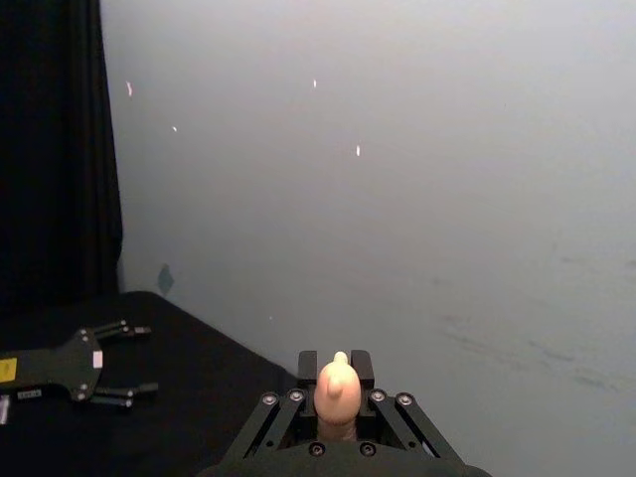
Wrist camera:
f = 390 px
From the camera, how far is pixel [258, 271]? Somewhere near 65.8 centimetres.
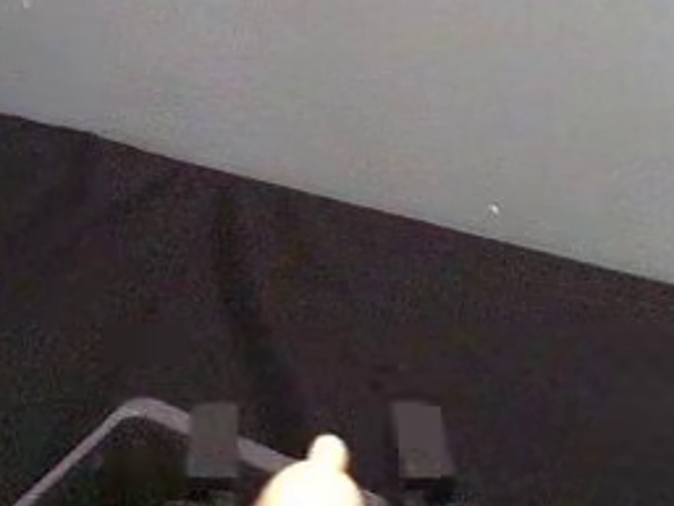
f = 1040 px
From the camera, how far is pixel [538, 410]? Somewhere near 39.2 centimetres.
